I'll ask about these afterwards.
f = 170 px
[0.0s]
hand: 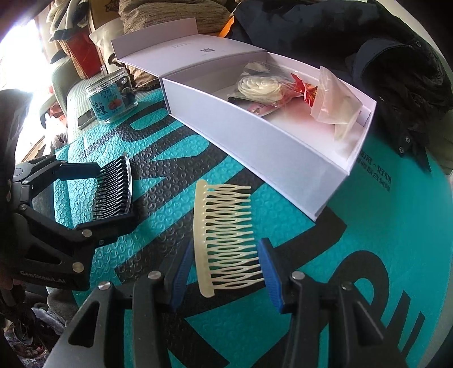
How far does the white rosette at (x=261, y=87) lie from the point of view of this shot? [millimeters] About 194 mm.
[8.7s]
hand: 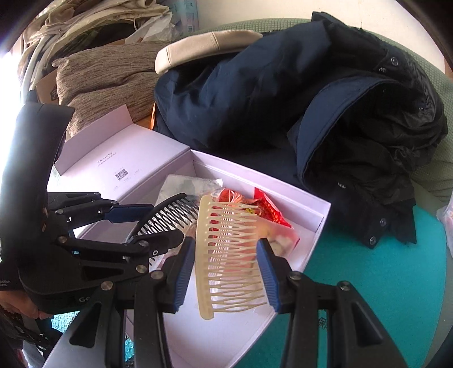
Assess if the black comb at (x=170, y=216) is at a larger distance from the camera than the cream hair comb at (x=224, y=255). Yes
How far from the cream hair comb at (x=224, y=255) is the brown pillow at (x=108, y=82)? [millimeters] My estimate is 477 mm.
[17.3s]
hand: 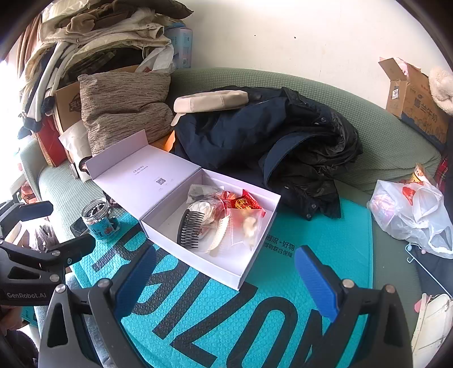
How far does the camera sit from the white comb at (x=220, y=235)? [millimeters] Somewhere near 351 mm.
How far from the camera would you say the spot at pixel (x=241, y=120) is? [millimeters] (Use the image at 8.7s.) It's about 194 mm away.
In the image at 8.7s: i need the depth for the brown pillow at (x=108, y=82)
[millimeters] Maybe 295 mm.
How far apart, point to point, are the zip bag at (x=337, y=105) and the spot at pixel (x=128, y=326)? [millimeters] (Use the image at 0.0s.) Estimated: 273 mm.
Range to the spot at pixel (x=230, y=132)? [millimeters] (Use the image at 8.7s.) The depth is 210 mm.
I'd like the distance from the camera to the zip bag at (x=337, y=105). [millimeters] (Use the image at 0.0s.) I'd say 135 mm.
